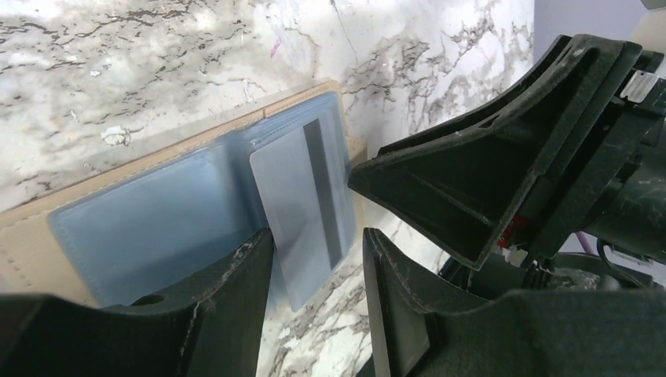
Along the viewing direction, how far away is the spot at pixel (257,272)? In meters, please. -> About 0.114 m from the camera.
Which one is more in the foreground, the spot at pixel (67,62) or the spot at pixel (543,135)? -> The spot at pixel (67,62) is closer to the camera.
Guess how far the spot at pixel (64,60) is from the lens. In meters, please. -> I'd say 0.107 m.
So is the spot at pixel (233,217) further from the camera than 0.26 m, would you say? -> No
